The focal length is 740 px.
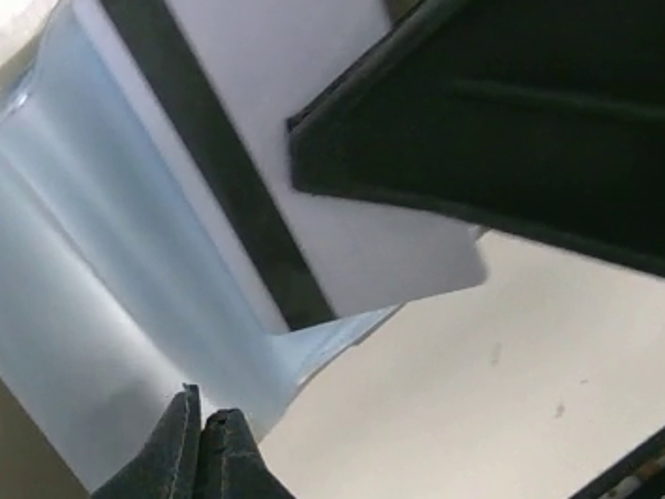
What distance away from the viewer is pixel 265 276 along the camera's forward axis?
16.5cm

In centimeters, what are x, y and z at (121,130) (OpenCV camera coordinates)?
(-4.2, -2.4, 14.6)

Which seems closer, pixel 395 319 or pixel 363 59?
pixel 363 59

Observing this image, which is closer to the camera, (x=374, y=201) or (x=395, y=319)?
(x=374, y=201)

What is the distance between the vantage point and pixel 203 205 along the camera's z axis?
0.524 ft

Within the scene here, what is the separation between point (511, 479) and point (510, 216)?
13.6cm

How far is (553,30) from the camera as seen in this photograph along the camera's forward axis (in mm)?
116

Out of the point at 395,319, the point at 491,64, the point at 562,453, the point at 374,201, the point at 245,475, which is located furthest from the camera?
the point at 562,453

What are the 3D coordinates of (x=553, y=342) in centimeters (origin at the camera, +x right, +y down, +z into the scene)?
(6.7, 2.9, 23.1)

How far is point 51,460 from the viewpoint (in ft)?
0.536

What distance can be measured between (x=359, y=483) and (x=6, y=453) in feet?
0.325

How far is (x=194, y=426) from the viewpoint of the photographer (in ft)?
0.405

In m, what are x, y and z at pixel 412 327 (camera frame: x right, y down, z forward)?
(0.021, 0.022, 0.205)

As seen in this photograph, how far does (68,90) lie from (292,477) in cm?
11.6

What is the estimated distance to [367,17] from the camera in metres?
0.134

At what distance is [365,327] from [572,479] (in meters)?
0.116

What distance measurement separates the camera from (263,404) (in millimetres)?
173

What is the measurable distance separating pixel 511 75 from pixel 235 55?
5.2 cm

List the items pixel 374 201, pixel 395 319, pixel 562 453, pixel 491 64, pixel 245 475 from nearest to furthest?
pixel 245 475 < pixel 491 64 < pixel 374 201 < pixel 395 319 < pixel 562 453

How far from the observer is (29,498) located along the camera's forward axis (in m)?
0.162

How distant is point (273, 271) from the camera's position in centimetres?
16.4

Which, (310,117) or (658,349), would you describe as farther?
(658,349)

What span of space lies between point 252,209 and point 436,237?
39 mm
